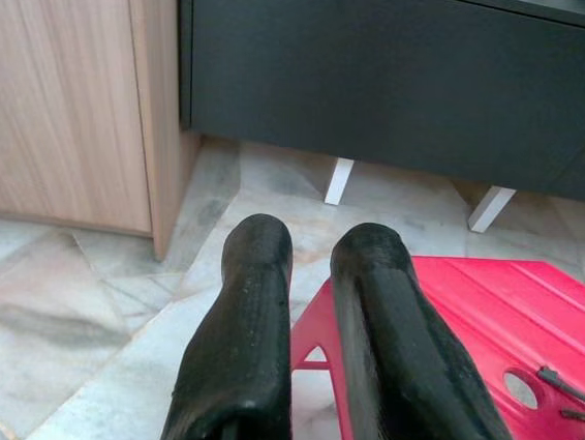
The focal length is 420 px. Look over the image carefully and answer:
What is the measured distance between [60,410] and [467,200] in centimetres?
109.6

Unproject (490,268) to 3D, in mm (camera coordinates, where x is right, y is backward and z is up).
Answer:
(197, -424, -48)

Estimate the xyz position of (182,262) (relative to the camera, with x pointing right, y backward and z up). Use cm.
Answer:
(-23.3, -88.3, -8.9)

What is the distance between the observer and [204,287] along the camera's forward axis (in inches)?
33.64

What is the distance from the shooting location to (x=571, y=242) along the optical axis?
46.50 inches

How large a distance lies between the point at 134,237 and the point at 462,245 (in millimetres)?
797

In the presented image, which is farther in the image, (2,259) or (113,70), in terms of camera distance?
(2,259)

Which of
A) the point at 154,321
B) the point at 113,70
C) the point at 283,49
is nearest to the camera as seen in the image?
the point at 113,70

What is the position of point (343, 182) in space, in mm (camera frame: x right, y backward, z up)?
(124, -1047, 92)

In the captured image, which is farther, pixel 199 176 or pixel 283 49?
pixel 199 176

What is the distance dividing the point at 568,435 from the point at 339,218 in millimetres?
778

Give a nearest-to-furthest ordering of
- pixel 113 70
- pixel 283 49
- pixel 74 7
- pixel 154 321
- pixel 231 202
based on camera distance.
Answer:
1. pixel 74 7
2. pixel 113 70
3. pixel 283 49
4. pixel 154 321
5. pixel 231 202

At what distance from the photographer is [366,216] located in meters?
1.094

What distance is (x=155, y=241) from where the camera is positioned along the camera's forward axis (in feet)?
2.686

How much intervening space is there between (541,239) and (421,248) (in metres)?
0.381

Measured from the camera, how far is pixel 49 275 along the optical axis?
0.800 meters

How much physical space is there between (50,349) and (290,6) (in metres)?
0.694

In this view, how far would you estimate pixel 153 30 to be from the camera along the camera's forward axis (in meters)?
0.559

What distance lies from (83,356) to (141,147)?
375 mm

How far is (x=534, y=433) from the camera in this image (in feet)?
1.012

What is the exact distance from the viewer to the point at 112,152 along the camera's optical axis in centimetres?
66.5

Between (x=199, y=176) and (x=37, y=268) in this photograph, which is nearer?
(x=37, y=268)

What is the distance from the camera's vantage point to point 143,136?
64.1cm
